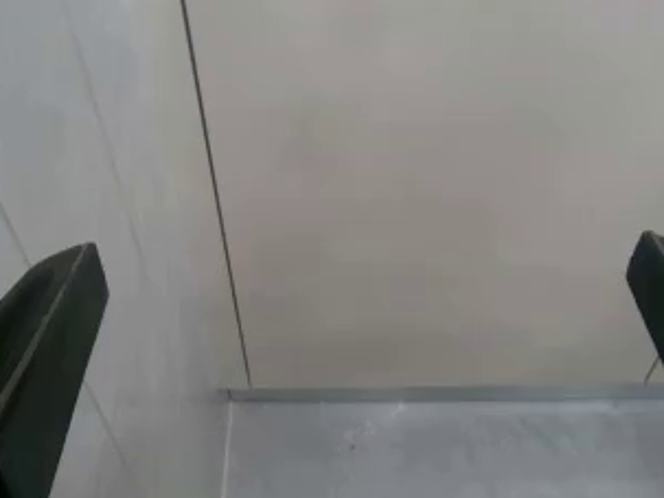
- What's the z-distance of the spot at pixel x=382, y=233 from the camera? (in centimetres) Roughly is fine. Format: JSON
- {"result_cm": 56}
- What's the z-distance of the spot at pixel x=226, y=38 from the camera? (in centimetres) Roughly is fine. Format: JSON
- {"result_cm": 43}
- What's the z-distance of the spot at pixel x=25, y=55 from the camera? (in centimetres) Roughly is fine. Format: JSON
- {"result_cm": 27}
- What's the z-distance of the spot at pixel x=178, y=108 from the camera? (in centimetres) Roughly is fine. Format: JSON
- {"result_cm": 47}
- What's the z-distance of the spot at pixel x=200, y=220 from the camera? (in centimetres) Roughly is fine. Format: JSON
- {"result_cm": 54}
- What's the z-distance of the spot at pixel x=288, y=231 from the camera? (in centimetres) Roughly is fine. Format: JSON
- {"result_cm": 55}
